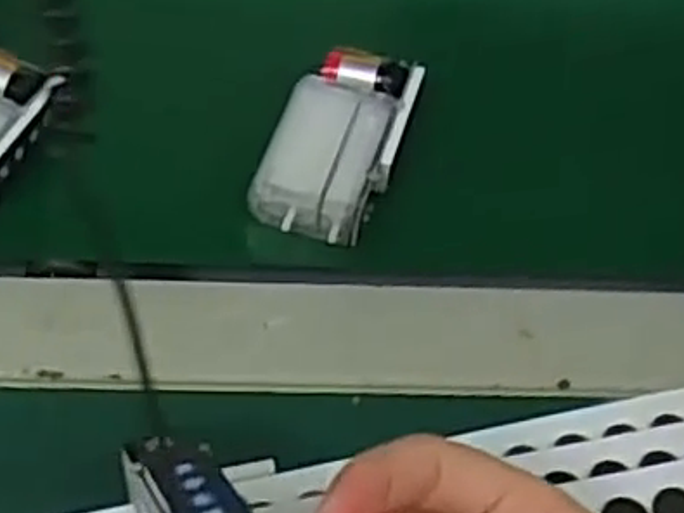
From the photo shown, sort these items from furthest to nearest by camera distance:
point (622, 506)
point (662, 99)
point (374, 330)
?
point (662, 99)
point (374, 330)
point (622, 506)

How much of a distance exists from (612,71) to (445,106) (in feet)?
0.411

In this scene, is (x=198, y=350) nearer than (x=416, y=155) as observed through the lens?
Yes

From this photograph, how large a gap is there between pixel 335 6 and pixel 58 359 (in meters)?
0.571

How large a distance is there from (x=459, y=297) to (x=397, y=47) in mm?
525

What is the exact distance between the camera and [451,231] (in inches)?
33.74

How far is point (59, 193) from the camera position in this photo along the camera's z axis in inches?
34.52

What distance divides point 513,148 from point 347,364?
517mm

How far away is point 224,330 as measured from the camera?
365 millimetres

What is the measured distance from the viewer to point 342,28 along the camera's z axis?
0.876 m

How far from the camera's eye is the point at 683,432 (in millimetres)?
354

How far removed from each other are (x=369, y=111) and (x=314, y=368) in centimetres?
9.6

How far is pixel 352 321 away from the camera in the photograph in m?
0.371

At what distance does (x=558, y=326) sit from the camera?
1.229 feet

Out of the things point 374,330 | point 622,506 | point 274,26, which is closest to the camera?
point 622,506

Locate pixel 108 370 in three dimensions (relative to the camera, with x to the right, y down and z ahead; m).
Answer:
(-0.075, 0.036, 0.352)

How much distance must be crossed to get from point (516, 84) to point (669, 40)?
11.8 cm

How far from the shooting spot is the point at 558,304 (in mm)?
378

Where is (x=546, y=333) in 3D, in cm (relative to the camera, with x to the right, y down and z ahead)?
(6.8, 2.6, 37.4)

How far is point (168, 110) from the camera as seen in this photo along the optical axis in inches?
35.31

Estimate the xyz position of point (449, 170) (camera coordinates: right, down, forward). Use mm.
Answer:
(83, -66, 856)

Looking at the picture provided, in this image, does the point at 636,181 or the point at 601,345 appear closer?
the point at 601,345

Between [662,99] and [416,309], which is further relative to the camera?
[662,99]
